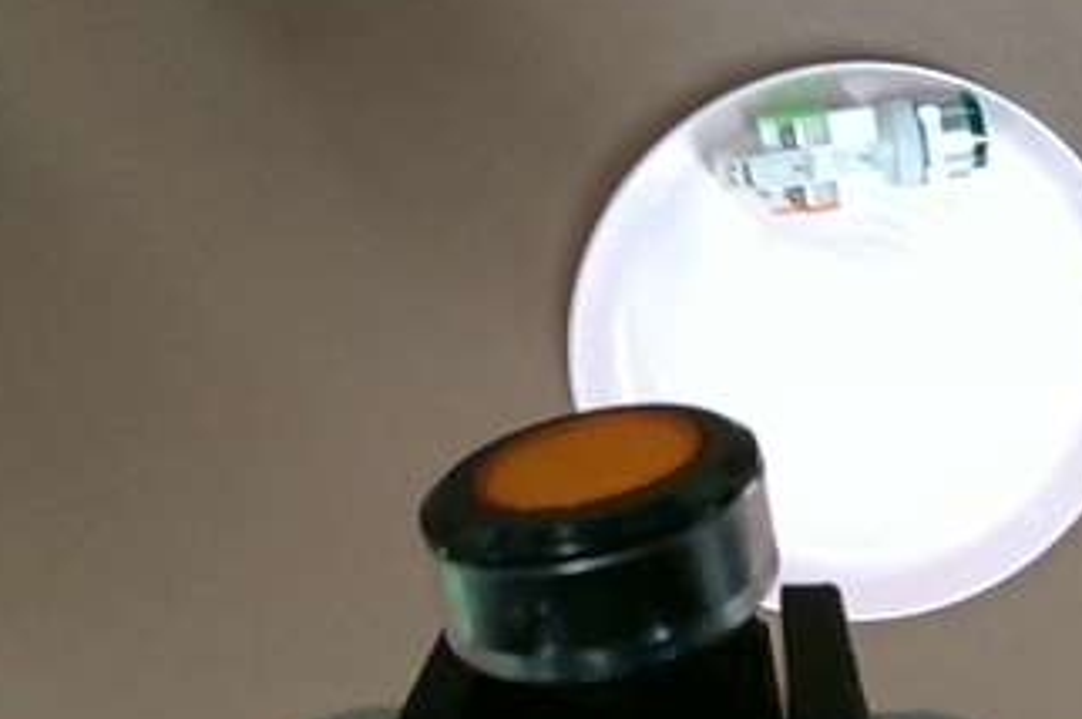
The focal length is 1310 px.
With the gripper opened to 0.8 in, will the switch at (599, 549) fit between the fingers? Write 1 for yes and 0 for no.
0
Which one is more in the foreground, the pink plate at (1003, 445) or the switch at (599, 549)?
The nearer one is the switch.
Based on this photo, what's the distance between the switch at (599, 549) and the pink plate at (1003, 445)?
~13.2 in
